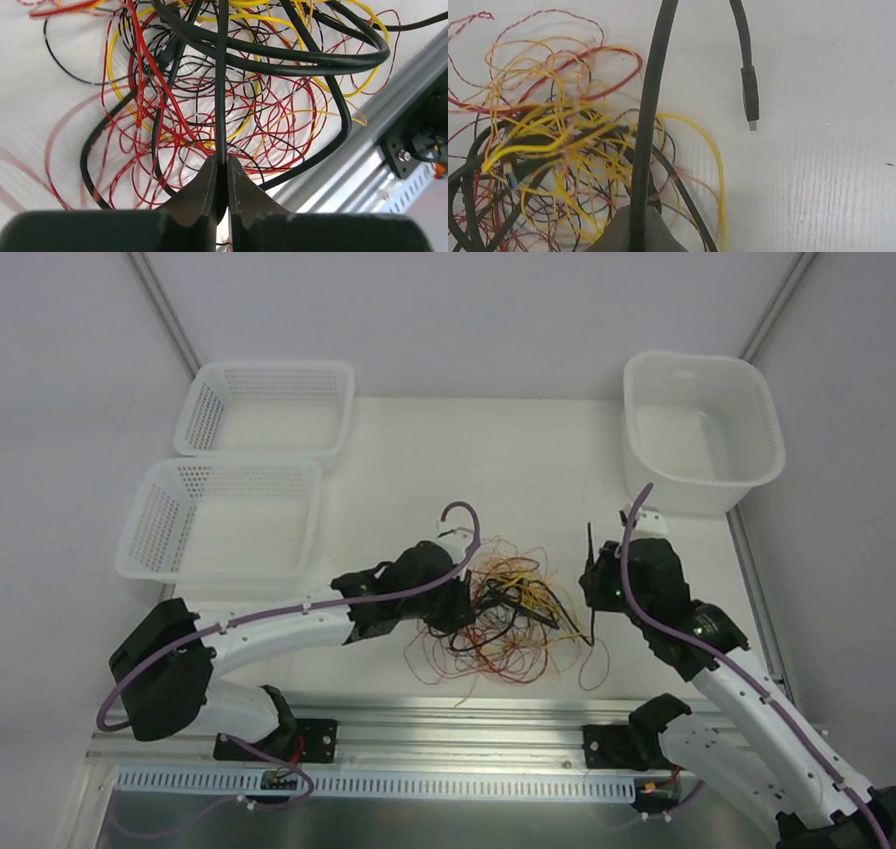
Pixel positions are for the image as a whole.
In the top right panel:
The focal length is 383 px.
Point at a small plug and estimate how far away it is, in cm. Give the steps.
Position in the image: (750, 107)
Opposite edges: (748, 68), (753, 131)
Size in pixels = √((753 − 748)² + (131 − 68)²) = 63 px
Physical size ≈ 4.8 cm
Distance from the camera = focal length × physical size ÷ size in pixels = 383 × 4.8 ÷ 63 = 29.2 cm
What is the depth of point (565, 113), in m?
0.309
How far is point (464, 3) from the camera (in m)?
0.387
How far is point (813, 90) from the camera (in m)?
0.293
